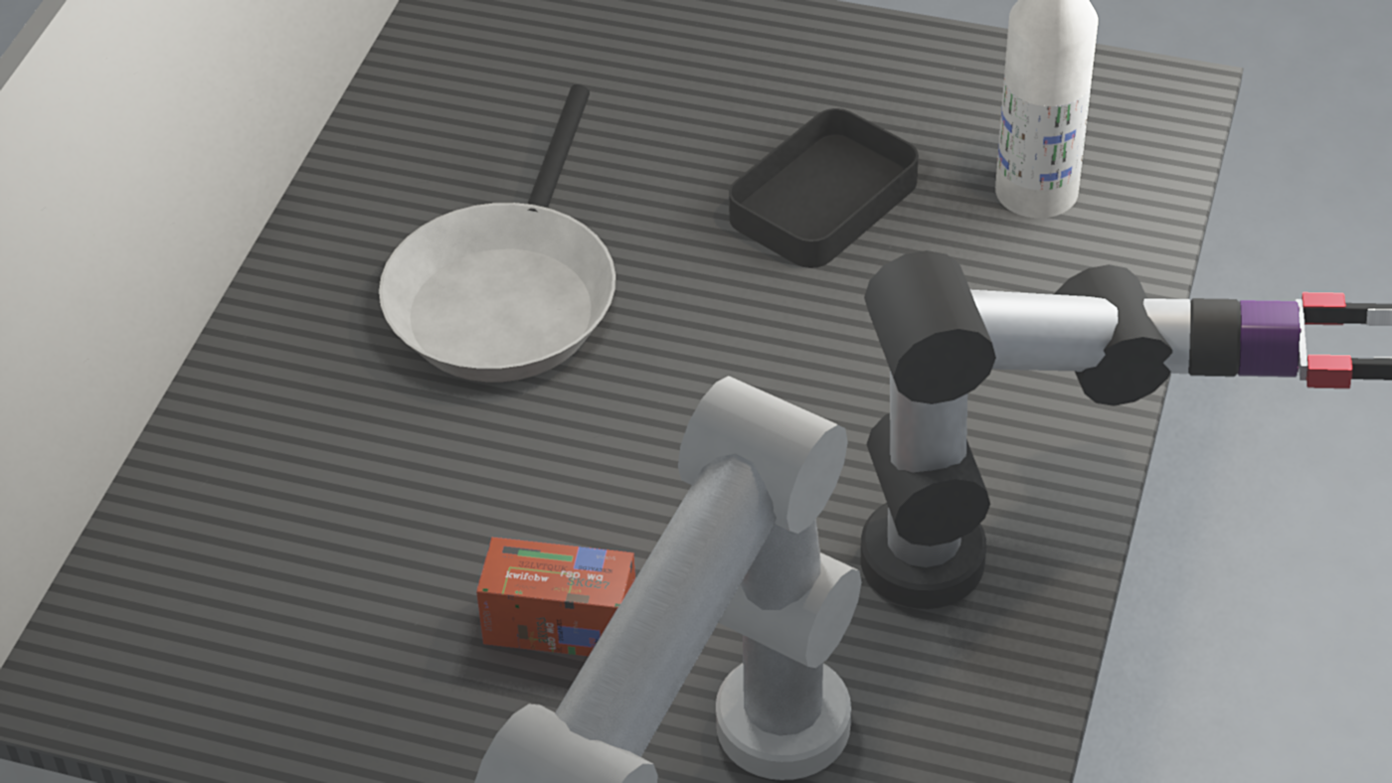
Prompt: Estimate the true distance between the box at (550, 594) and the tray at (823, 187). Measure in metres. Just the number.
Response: 0.67

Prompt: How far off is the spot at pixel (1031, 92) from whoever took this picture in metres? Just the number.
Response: 2.64

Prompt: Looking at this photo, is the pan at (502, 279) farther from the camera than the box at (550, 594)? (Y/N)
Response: Y

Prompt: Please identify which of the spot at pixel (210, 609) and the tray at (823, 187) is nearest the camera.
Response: spot at pixel (210, 609)

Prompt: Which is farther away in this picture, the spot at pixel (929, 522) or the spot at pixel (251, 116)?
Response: spot at pixel (251, 116)

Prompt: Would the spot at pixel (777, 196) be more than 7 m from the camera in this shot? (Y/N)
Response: N

